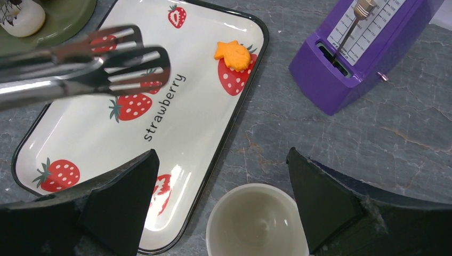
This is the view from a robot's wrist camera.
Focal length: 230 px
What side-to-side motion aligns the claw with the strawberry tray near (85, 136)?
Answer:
Should be 198 mm left.
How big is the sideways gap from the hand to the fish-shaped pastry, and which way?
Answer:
13 mm right to line up with the fish-shaped pastry.
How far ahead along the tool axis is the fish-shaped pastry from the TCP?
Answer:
208 mm.
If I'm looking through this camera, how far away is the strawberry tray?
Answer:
About 328 mm.
